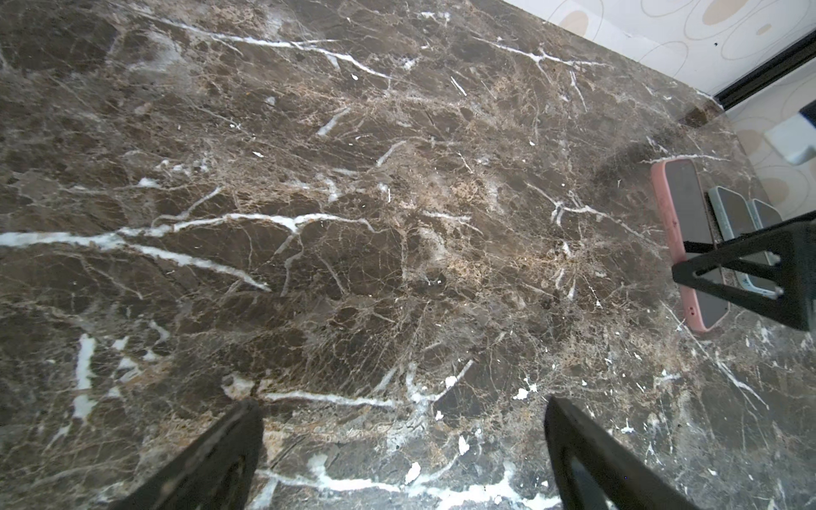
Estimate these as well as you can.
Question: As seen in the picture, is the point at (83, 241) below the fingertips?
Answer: No.

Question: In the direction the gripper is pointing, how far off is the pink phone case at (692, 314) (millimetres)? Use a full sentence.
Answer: For the fingertips to be even with the pink phone case at (692, 314), the arm must advance 142 mm.

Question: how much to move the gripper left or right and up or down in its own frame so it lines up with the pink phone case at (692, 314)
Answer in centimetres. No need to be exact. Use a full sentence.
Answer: Aligning the claw with the pink phone case at (692, 314) in the gripper frame takes 26 cm right and 7 cm down.

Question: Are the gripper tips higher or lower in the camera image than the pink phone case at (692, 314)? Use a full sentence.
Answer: The gripper tips are lower in the camera image.

